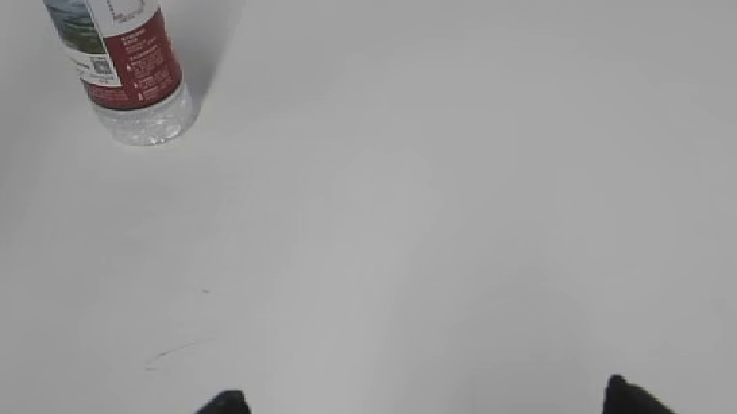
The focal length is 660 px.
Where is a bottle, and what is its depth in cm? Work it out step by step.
Location: (128, 64)
Endpoints: (80, 80), (170, 40)
Size in the image = √((170 − 80)² + (80 − 40)²) = 98 px
Real size ≈ 6.1 cm
Distance from the camera = focal length × real size ÷ size in the image = 660 × 6.1 ÷ 98 = 41.1 cm
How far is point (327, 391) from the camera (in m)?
0.372
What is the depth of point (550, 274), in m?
0.424
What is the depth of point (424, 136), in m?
0.490
